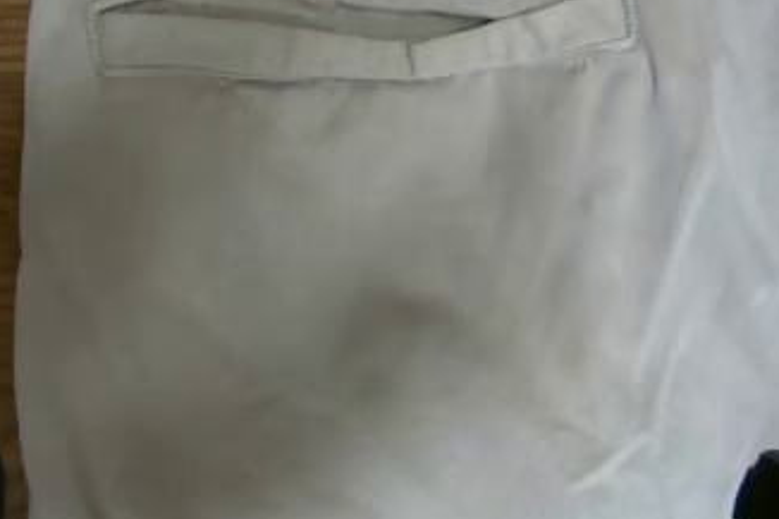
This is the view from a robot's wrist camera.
Operator: What lateral offset do the fingertips have to make up to be aligned with the back pocket at <362, 22>?
Robot: Left by 4 mm
Operator: What forward advance puts the fingertips level with the back pocket at <362, 22>?
Robot: 154 mm
